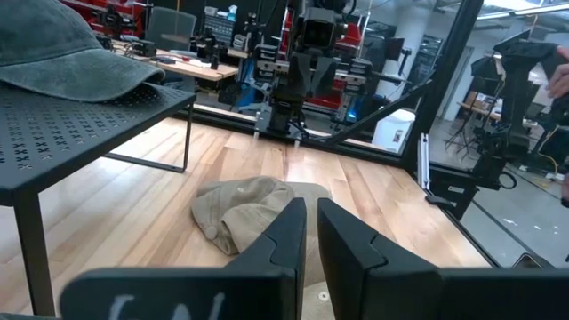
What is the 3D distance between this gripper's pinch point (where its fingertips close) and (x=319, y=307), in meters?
0.222

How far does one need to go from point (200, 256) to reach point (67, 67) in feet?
0.851

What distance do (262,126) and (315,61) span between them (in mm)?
353

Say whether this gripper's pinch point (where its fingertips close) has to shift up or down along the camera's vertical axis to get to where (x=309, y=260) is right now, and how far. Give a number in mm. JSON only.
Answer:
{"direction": "down", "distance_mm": 81}

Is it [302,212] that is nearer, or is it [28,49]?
[302,212]

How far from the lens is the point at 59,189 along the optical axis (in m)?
0.370

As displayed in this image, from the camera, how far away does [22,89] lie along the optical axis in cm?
29.0

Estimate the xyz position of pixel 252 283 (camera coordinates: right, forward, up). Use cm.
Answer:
(-0.4, 3.4, -1.4)

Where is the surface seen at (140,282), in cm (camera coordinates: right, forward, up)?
(-1.7, 3.4, -1.4)

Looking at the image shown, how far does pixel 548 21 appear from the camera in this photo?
334.8 cm

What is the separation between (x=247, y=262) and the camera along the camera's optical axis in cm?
6.0

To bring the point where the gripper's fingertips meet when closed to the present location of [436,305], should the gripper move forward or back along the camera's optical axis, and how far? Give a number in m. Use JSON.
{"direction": "back", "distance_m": 0.073}

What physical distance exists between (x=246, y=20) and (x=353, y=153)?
4257 millimetres

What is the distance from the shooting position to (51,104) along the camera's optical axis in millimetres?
272

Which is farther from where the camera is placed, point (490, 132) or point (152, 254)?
point (490, 132)

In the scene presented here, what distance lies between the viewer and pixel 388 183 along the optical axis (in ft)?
2.185

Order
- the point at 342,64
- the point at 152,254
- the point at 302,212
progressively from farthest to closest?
the point at 342,64, the point at 152,254, the point at 302,212

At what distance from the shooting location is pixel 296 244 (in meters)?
0.069

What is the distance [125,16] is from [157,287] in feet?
10.295

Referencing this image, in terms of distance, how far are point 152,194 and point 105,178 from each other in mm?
78

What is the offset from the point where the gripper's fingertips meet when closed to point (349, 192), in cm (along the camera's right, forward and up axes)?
(11.5, 46.1, -3.9)

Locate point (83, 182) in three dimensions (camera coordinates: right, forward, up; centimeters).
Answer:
(-28.2, 39.6, -2.7)

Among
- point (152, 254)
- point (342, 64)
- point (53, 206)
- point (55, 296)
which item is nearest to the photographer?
point (55, 296)

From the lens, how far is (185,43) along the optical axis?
9.432 feet

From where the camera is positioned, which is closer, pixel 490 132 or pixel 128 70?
pixel 128 70

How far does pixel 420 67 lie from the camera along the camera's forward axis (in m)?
4.059

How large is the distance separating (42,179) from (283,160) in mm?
495
